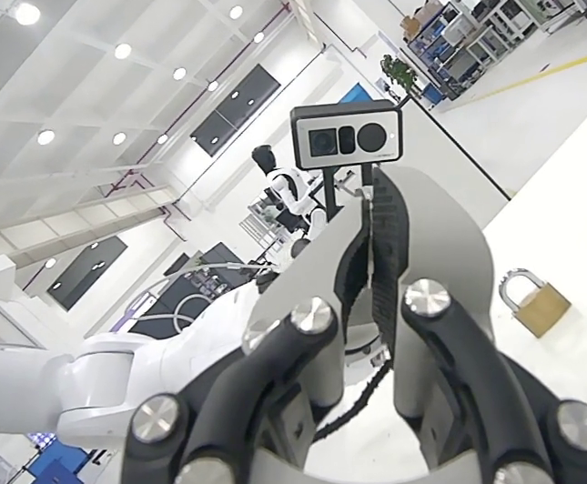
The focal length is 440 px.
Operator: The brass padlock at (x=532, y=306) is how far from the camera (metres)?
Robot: 0.37 meters
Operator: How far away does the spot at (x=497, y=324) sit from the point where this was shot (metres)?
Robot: 0.44 meters
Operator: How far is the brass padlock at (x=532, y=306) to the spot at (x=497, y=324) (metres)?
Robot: 0.08 meters
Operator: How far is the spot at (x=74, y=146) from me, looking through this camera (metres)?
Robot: 5.85 meters
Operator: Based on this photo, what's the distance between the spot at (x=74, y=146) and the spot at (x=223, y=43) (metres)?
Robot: 2.51 meters
